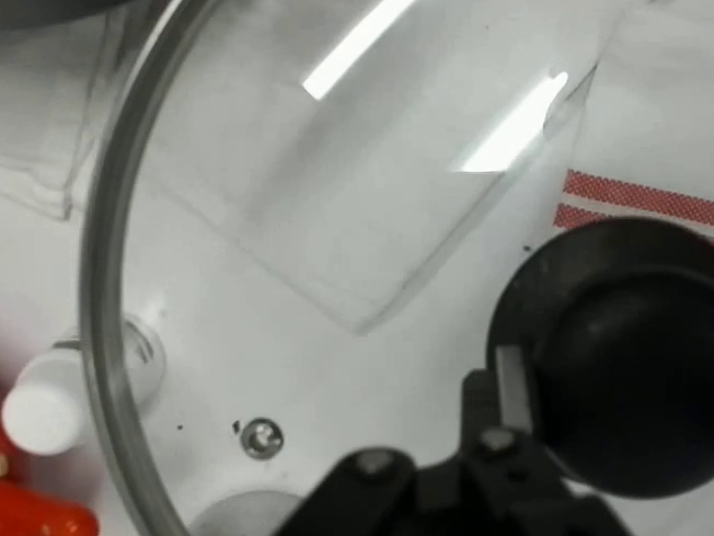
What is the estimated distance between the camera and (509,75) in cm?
31.9

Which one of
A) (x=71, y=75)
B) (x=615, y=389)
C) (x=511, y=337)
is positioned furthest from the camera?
(x=71, y=75)

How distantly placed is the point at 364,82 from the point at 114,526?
0.23 m

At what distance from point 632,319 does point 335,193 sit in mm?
206

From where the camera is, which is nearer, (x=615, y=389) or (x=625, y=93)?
(x=615, y=389)

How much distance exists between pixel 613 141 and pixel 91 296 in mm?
206

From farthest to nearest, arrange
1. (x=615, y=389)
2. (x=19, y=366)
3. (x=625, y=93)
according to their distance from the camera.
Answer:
(x=19, y=366) > (x=625, y=93) > (x=615, y=389)

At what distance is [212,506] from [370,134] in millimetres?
184

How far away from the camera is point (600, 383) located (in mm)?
149

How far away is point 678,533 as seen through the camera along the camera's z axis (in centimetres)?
35.2

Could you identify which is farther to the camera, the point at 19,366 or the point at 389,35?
the point at 19,366

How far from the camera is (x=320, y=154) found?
13.32 inches

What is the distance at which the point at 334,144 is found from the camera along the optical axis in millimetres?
336

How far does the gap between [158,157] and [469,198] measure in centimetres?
12.8

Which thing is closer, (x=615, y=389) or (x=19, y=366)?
(x=615, y=389)

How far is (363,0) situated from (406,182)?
72mm

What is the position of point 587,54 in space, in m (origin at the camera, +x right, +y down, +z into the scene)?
(0.091, -0.085, 0.313)

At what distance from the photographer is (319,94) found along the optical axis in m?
0.33

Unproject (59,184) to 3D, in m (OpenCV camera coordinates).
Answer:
(-0.119, -0.033, 0.356)

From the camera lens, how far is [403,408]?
35.8cm

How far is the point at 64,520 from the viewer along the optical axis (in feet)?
1.19

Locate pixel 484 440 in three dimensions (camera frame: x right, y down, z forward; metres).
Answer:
(0.020, 0.027, 0.124)

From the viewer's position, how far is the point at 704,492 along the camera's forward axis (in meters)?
0.34
